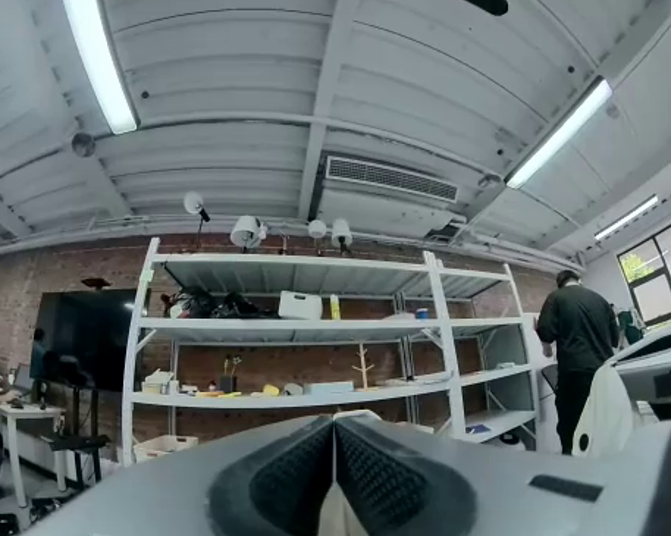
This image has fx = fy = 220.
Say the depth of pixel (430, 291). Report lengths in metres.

2.11

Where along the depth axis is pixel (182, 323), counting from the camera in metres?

1.03

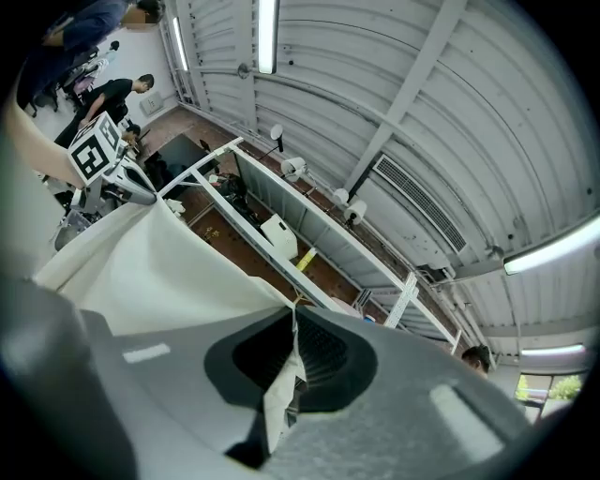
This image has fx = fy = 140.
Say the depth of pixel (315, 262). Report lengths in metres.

1.50

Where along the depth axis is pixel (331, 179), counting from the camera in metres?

1.96

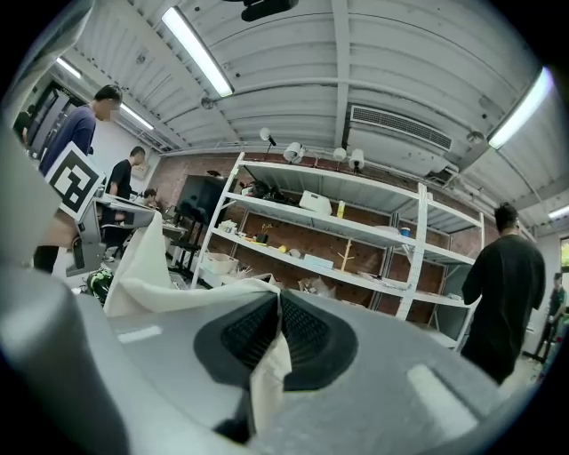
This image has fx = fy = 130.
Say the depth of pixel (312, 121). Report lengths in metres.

1.62

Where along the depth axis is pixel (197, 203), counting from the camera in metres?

1.77

